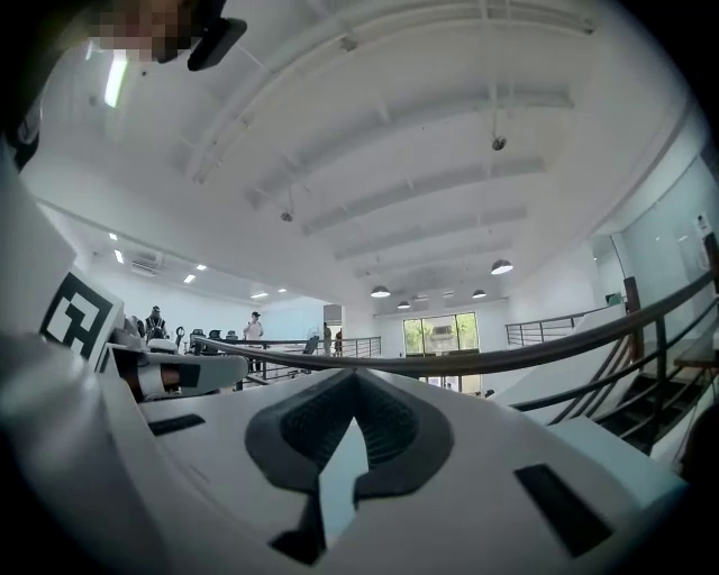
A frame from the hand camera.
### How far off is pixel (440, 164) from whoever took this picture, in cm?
About 261.2 centimetres.

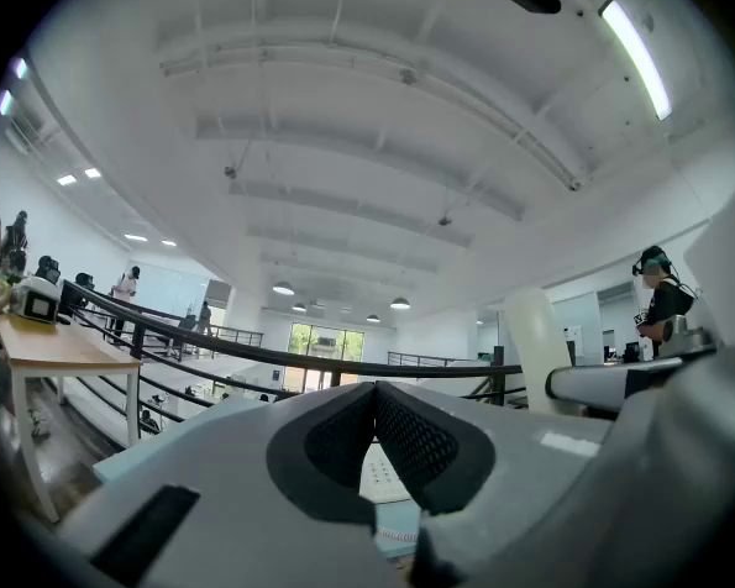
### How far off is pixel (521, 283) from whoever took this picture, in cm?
About 315.2 centimetres.

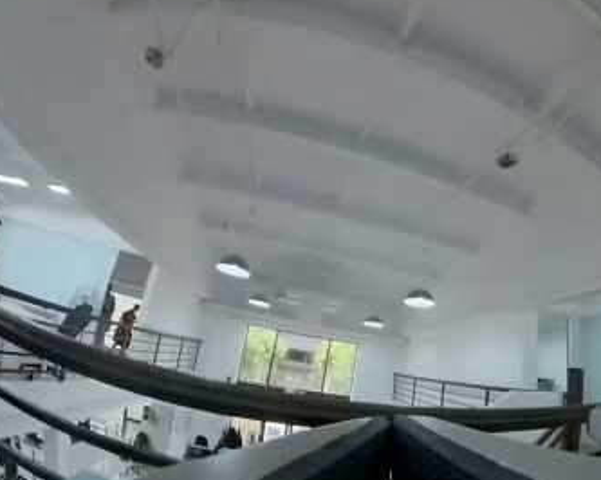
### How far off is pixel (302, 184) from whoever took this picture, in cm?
About 486.9 centimetres.

